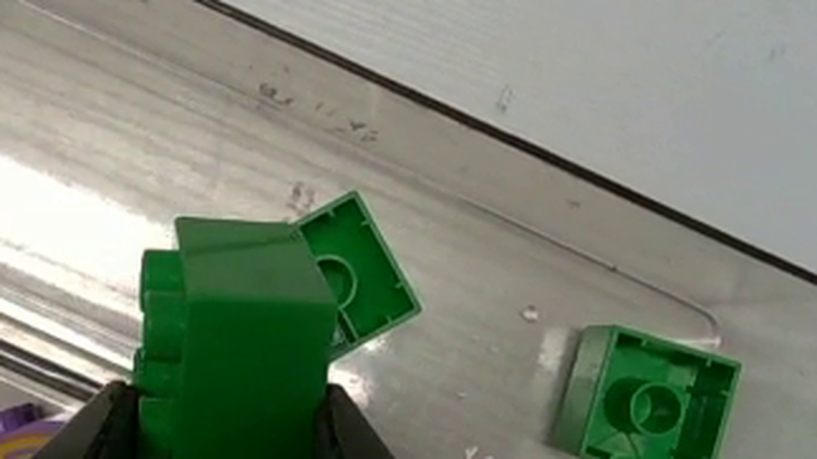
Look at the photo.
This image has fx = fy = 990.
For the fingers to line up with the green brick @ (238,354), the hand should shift 0.1 in right.
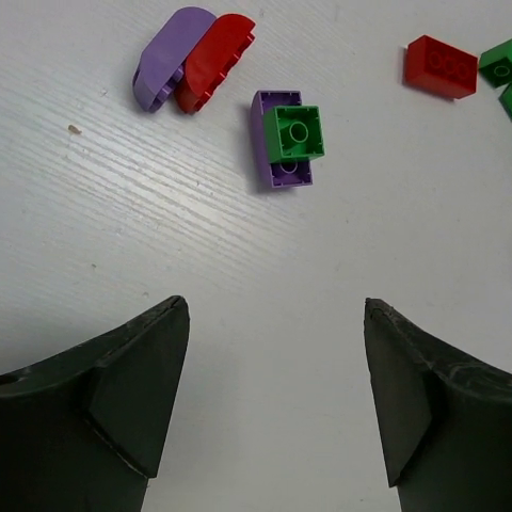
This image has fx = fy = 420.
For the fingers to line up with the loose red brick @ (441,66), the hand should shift 5.1 in right.
